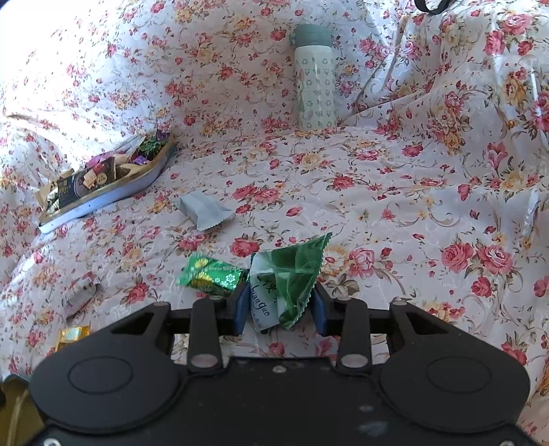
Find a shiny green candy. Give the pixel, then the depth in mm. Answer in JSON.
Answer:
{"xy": [213, 274], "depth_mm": 171}

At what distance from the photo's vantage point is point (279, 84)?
42.6 centimetres

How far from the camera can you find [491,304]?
0.118 metres

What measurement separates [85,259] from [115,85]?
329mm

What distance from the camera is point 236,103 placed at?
1.467 feet

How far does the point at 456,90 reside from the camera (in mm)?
168

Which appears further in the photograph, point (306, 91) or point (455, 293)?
point (306, 91)

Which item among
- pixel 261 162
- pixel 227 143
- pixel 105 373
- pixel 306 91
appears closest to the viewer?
pixel 105 373

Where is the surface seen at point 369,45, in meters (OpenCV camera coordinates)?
(0.136, -0.281, 0.310)

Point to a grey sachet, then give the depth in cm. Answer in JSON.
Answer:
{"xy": [202, 211], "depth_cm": 23.3}

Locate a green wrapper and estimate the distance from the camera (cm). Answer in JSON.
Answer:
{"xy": [292, 274], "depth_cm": 13.3}

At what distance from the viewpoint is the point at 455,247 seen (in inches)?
6.25

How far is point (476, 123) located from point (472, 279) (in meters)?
0.135

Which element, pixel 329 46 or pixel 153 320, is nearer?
pixel 153 320

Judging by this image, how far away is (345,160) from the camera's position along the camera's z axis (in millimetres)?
293

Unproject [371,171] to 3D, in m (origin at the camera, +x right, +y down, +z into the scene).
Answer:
(0.100, -0.060, 0.267)

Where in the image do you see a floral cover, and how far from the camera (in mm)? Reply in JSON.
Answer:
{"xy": [395, 192], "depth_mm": 228}

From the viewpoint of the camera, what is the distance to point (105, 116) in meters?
0.414

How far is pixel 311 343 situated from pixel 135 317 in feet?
0.339

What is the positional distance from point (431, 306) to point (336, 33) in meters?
0.419

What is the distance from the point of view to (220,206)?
24.5 centimetres

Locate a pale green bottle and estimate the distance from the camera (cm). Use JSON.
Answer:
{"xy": [314, 79], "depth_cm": 35.0}
